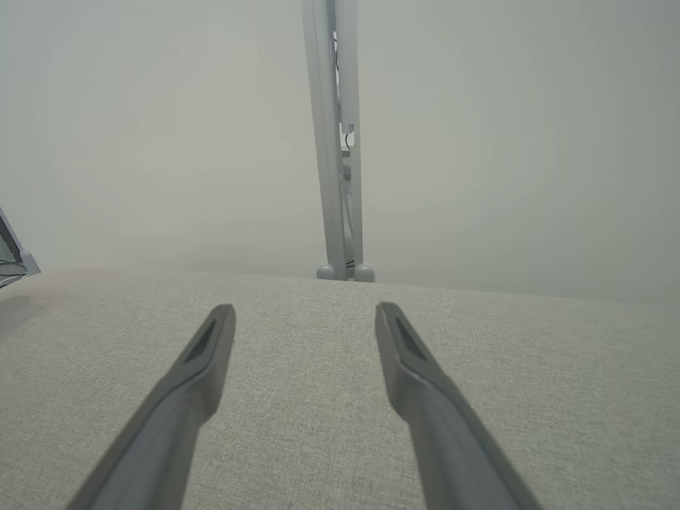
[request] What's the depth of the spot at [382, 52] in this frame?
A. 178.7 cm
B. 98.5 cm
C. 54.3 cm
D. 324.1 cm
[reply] C
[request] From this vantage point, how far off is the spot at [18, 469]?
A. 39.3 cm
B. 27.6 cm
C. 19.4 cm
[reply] C
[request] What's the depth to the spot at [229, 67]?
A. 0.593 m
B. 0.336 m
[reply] A
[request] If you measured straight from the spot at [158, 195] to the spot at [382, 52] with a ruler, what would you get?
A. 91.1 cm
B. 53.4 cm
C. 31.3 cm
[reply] B
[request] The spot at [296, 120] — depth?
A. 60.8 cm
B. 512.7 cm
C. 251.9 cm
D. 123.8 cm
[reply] A
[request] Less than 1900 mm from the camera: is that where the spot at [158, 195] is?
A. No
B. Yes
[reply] B
